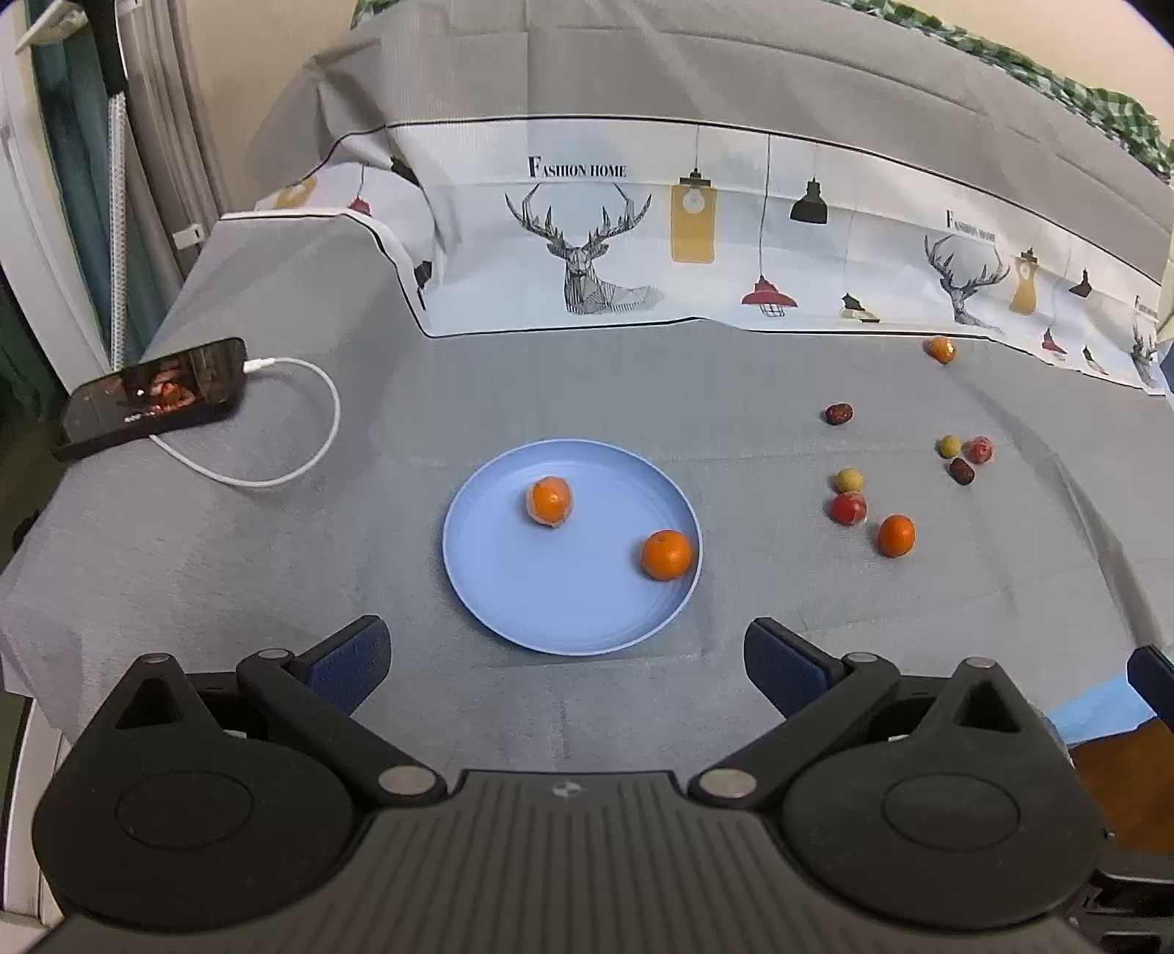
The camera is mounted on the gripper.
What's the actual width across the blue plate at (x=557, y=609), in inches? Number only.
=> 7.9
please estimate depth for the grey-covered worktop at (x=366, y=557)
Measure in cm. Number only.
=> 38.8
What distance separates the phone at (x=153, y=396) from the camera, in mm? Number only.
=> 286
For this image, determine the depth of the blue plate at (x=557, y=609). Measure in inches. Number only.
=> 15.6
